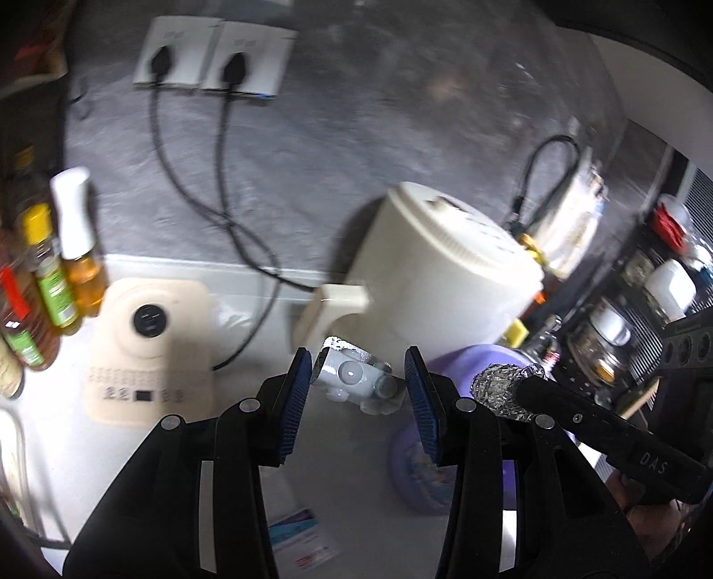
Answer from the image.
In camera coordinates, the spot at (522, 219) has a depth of 54 centimeters.
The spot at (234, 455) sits 5 centimeters from the camera.
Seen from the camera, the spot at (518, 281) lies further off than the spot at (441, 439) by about 18 centimeters.
